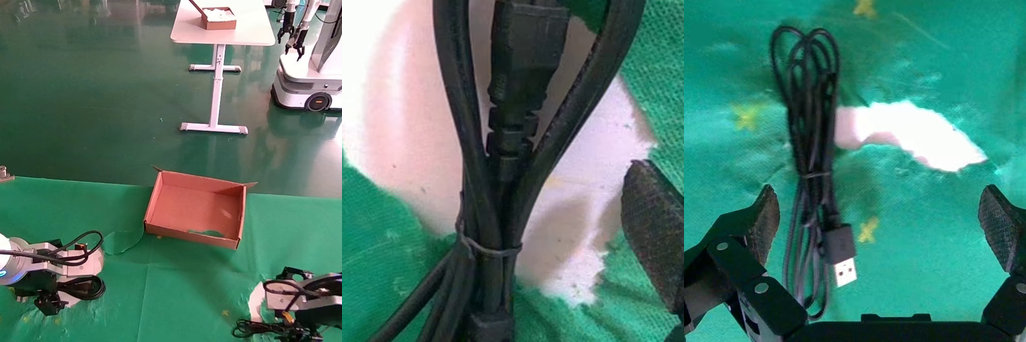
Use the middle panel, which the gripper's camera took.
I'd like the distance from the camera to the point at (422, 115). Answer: 173 millimetres
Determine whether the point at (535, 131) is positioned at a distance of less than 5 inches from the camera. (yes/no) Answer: No
